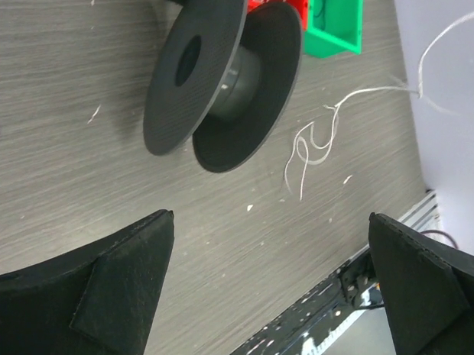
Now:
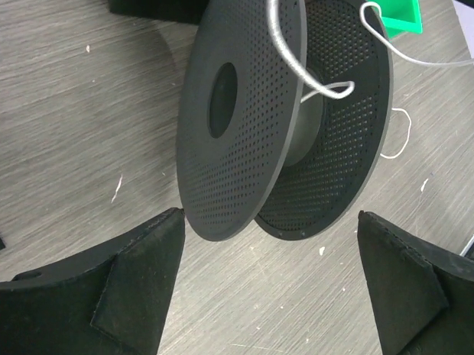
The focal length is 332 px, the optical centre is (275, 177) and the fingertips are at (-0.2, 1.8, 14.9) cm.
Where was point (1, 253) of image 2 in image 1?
out of view
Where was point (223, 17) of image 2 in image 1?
[201, 1]
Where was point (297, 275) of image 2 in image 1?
[225, 221]
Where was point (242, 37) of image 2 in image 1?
[208, 19]
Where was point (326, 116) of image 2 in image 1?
[257, 88]
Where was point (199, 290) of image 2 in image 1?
[143, 210]
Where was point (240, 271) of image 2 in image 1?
[179, 204]
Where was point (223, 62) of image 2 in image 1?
[195, 33]
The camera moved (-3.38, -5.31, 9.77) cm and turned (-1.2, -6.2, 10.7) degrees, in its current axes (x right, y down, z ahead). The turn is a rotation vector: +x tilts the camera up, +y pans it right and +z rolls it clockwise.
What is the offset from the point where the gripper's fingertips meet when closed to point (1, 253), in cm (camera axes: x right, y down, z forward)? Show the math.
In image 1: out of view, so can't triangulate
Depth ≈ 24.2 cm
Right of the camera ≈ -20.3 cm
Down from the camera ≈ 5.7 cm
Offset = (right, down, depth) - fingertips = (-20.3, 5.7, 24.2) - (-0.2, 1.8, 14.9) = (-20.1, 3.9, 9.3) cm
Would closing now pinch that exact spot? no
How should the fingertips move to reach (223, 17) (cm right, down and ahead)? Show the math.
In image 1: (201, 1)
Lens distortion: small, but the point shifts too little to triangulate reliably
Depth ≈ 24.1 cm
Right of the camera ≈ -3.8 cm
Down from the camera ≈ -11.8 cm
Offset = (right, down, depth) - fingertips = (-3.8, -11.8, 24.1) - (-0.2, 1.8, 14.9) = (-3.6, -13.6, 9.2) cm
Would closing now pinch that exact spot? no
